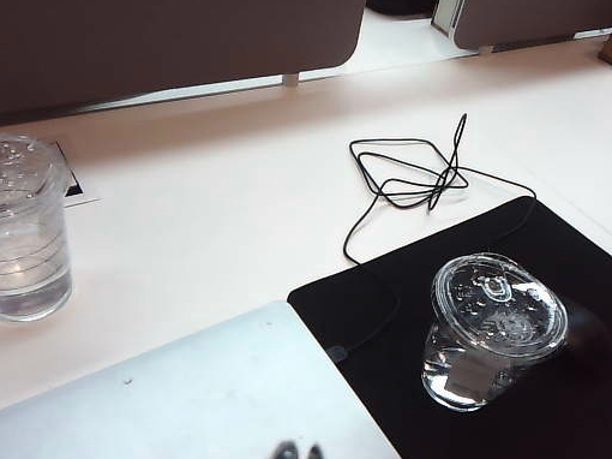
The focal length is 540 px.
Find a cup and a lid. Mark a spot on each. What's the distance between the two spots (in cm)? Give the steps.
Cup: pixel (15, 178), depth ~ 37.4 cm
Lid: pixel (492, 302), depth ~ 38.8 cm
Difference in the image plane ~ 34.2 cm
Depth difference = 38.8 - 37.4 = 1.4 cm
Straight-line distance = sqrt(difference in the image plane**2 + depth difference**2) = sqrt(34.2**2 + 1.4**2) = 34.2 cm
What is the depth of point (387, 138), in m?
0.73
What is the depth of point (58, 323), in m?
0.44
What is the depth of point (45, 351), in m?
0.42
